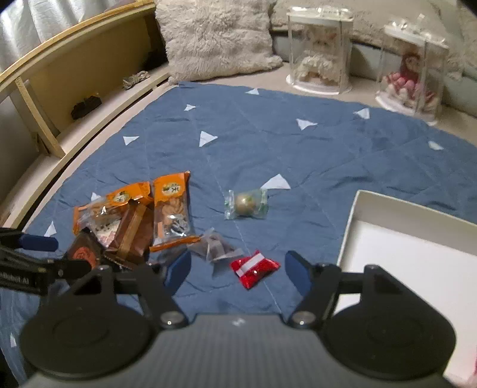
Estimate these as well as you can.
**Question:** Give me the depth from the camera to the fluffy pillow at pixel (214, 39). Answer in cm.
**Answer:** Around 50.5 cm

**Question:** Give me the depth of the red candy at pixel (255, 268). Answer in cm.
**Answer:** Around 23.1 cm

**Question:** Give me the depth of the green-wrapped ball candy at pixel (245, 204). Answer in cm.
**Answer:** Around 28.7 cm

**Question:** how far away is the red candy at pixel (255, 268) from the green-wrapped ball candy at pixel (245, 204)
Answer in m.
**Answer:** Around 0.089 m

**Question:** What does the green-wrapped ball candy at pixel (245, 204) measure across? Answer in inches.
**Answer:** Around 1.3 in

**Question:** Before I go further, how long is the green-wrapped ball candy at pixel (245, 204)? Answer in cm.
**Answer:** Around 5.9 cm

